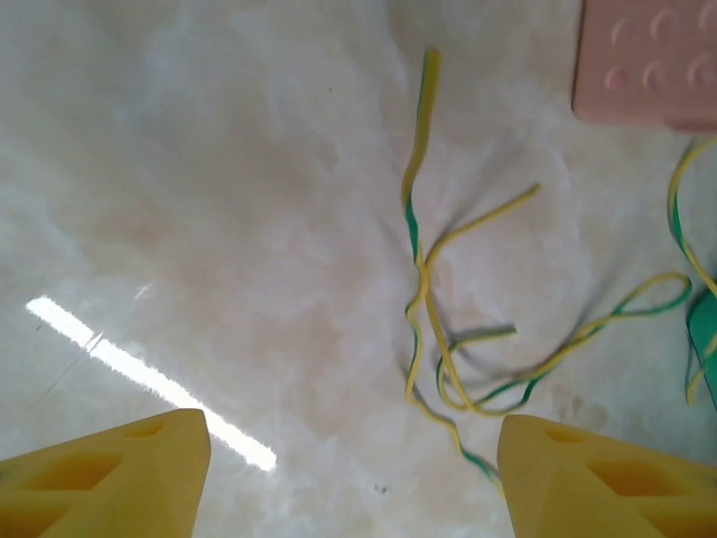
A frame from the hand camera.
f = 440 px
Query: Pixel (670,104) is how far from the camera? [centimeters]
Result: 14.1 cm
Query: pixel (706,351) or pixel (385,383) nearer to camera
Result: pixel (385,383)
Query: Camera-to-pixel (546,428) range? [centimeters]
Result: 8.2 cm
Query: Estimate the camera's range to pixel (605,210). [centimeters]
Result: 20.8 cm
Query: What's the camera depth reading for pixel (347,24)? [centimeters]
Result: 14.3 cm
Query: Give me the range from the camera to pixel (150,398). [centimeters]
Result: 16.0 cm
